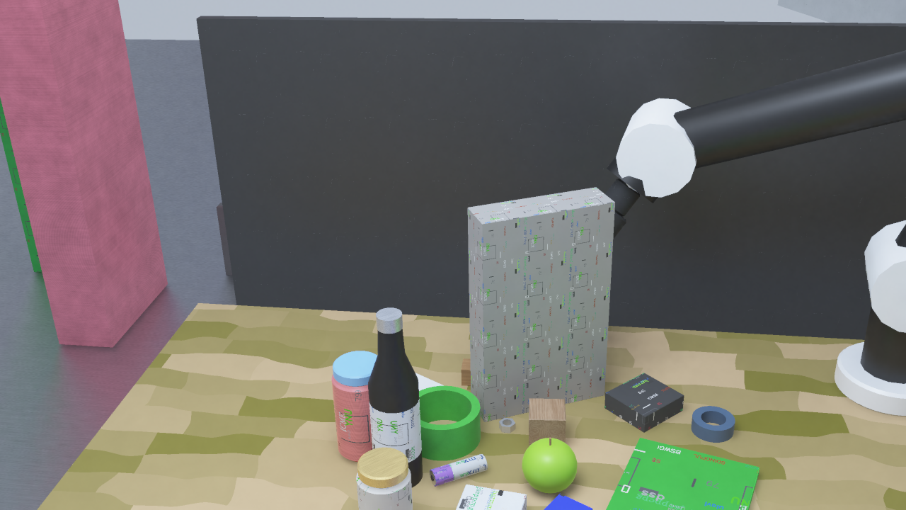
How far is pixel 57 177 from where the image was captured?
2.460m

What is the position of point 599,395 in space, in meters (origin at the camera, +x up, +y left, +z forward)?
(-0.195, -0.203, 1.346)

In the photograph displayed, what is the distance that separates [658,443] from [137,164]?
78.52 inches

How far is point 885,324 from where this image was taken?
1277mm

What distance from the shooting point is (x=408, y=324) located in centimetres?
153.6

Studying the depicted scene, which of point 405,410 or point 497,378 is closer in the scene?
point 405,410

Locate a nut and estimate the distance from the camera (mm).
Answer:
(507, 425), 1277 mm

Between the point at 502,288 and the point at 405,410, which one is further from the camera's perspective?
the point at 502,288

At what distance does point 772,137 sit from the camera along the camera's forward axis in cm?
126.5

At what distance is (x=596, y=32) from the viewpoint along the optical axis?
149.7cm

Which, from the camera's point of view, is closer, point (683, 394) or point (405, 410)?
point (405, 410)

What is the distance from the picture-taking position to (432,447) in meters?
1.222

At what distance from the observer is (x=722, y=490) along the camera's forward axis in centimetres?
114.9

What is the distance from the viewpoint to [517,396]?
129.9 cm

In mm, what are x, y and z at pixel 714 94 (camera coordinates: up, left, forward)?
(251, -409, 1513)

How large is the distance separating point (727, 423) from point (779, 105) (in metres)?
0.416

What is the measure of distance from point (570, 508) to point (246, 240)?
896 mm

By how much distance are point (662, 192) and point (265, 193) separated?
717 millimetres
